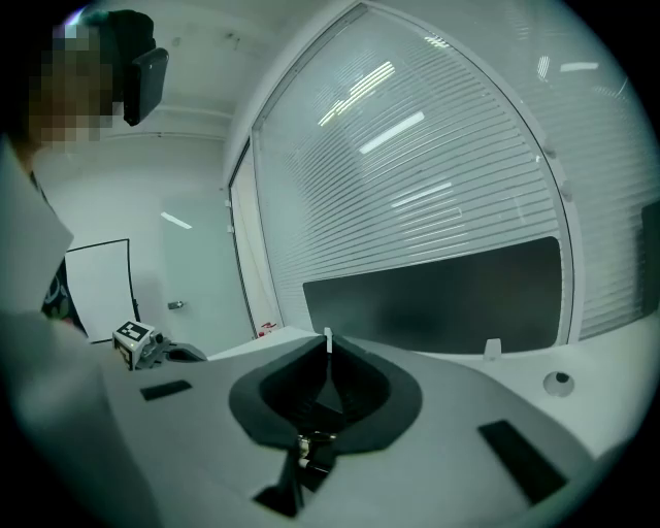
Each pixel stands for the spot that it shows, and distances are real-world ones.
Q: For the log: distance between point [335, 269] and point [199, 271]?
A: 165.9 cm.
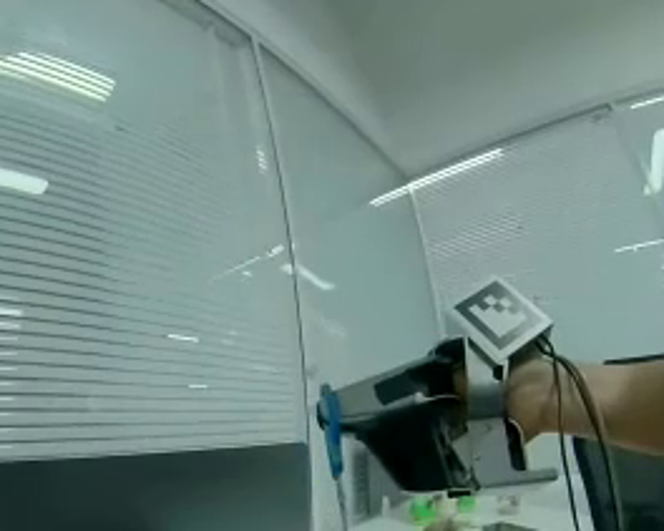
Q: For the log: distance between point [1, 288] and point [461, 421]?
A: 55.4 cm.
